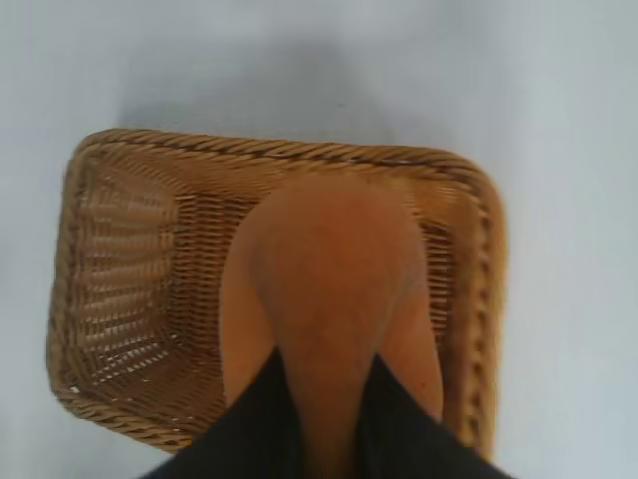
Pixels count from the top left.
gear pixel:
No gear in this image.
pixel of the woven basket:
(121, 259)
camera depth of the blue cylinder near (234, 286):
No blue cylinder in view.
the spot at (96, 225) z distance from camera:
14 inches.
